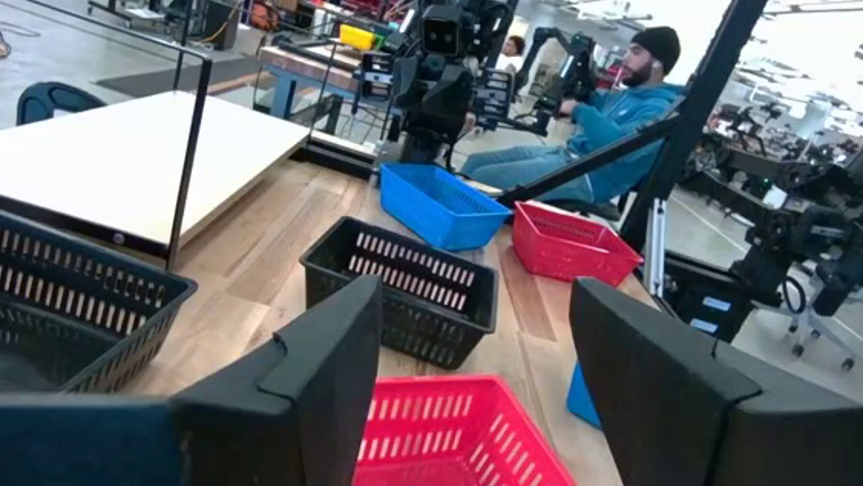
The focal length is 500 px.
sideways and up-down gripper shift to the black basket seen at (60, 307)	256 millimeters left, then 109 millimeters down.
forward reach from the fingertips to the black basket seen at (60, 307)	180 millimeters.
